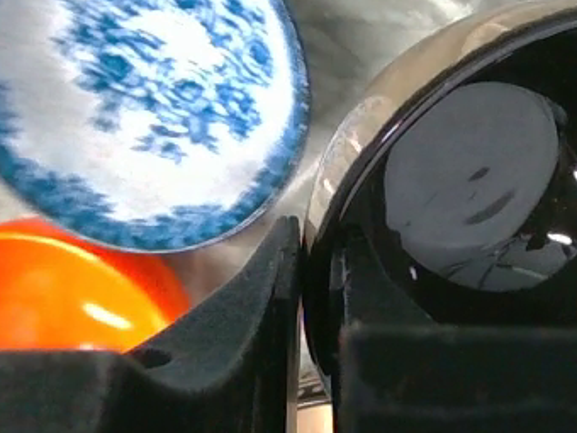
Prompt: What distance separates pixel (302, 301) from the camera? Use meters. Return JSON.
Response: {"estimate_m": 0.097}

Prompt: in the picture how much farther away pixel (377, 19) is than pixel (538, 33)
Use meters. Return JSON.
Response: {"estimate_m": 0.120}

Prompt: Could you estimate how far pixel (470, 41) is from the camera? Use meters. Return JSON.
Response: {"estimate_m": 0.115}

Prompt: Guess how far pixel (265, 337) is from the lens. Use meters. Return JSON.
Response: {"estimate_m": 0.084}

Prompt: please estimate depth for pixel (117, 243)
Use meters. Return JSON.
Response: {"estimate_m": 0.230}

